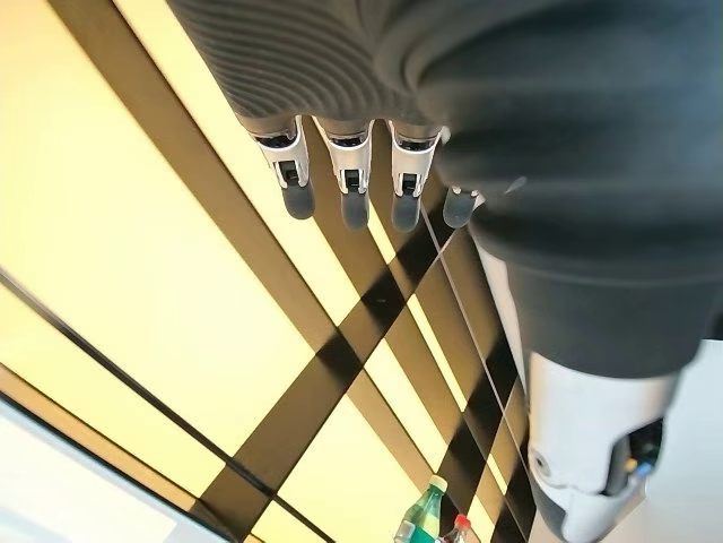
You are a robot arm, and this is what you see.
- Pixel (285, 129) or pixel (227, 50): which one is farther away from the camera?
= pixel (285, 129)
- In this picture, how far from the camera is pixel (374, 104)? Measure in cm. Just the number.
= 7
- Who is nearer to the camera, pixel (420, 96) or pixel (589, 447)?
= pixel (420, 96)
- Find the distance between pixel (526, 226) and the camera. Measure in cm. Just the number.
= 6
